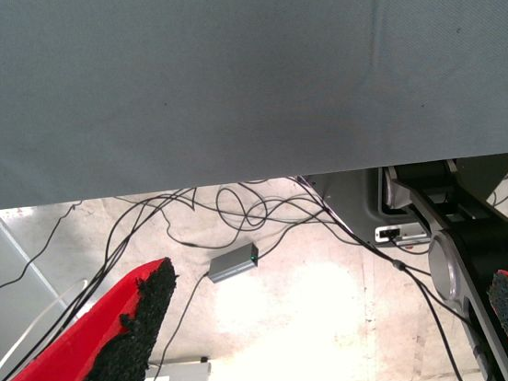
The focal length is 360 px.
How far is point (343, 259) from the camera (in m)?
1.508
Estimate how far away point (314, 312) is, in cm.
169.3
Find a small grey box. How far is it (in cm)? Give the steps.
Location: (230, 264)
Edges: (209, 273), (258, 252)
Span in the image = sqrt((258 - 209)^2 + (273 - 252)^2) = 53 px
Real span ≈ 21.4 cm
Depth = focal length * real span / span in the image = 360 * 21.4 / 53 = 145.4 cm
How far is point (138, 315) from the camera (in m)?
0.076
